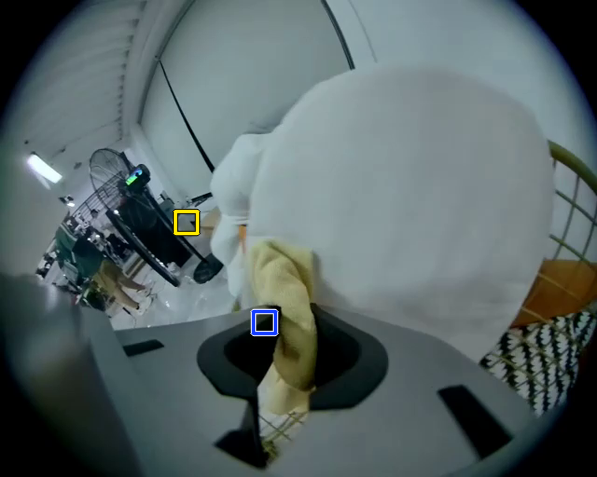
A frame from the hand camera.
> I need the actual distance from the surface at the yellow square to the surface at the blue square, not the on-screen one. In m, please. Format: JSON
{"value_m": 2.877}
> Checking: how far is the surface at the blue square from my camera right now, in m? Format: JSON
{"value_m": 0.077}
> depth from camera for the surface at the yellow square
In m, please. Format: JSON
{"value_m": 2.125}
